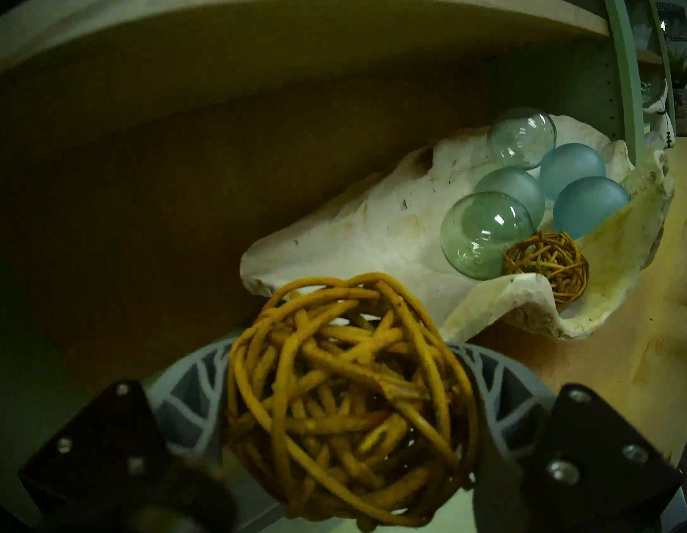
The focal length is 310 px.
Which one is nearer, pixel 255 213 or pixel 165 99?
pixel 165 99

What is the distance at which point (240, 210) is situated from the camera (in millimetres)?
401

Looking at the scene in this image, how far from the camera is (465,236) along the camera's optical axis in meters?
0.338

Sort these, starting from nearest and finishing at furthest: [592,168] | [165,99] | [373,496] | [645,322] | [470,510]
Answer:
1. [373,496]
2. [470,510]
3. [165,99]
4. [645,322]
5. [592,168]

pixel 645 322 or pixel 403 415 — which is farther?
pixel 645 322

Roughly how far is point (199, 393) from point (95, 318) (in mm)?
359

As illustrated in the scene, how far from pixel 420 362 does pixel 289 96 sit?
421 millimetres

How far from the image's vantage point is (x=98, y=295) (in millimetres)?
330

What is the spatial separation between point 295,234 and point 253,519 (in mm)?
282

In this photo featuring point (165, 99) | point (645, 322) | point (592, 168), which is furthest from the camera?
point (592, 168)

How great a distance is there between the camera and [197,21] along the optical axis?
0.119 metres

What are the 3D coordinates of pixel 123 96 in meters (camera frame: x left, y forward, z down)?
(0.154, 0.185, -0.117)

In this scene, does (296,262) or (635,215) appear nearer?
(635,215)

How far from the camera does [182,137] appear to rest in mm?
343

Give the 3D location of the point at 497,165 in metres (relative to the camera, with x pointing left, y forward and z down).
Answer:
(-0.253, 0.472, -0.165)

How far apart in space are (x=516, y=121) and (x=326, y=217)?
29.8 centimetres

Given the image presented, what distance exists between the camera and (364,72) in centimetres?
44.0

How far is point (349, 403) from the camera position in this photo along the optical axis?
0.082 metres

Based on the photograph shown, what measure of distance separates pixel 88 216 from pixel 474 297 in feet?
1.306

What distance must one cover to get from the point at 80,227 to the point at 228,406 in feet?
1.157

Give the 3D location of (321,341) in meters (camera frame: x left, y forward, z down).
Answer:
(0.007, 0.091, 0.023)

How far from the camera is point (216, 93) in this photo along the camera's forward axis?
295mm

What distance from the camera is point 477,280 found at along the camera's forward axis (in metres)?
0.346
